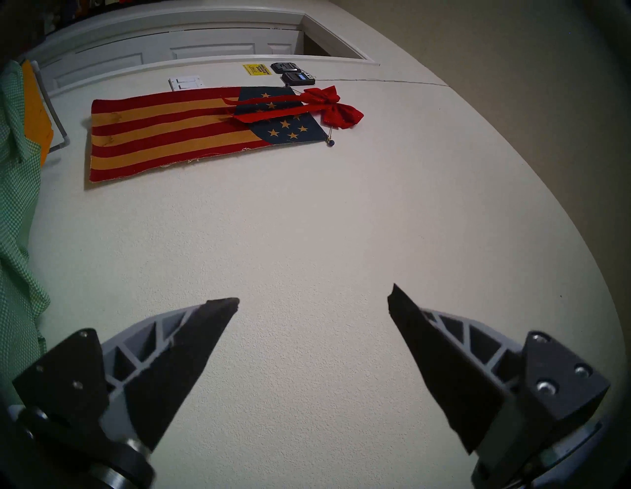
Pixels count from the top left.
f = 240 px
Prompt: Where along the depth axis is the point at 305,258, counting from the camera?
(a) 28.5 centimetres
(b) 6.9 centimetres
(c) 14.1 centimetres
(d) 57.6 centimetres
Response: d

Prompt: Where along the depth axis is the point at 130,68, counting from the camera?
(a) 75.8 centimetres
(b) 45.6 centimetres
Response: a

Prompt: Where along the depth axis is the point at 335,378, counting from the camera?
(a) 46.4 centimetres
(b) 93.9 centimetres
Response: a

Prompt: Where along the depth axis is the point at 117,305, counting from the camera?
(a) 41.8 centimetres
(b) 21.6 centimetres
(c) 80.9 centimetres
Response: a

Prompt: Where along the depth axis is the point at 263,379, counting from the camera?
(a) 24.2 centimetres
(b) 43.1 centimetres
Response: b

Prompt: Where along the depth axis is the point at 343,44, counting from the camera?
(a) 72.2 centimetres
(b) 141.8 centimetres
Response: b

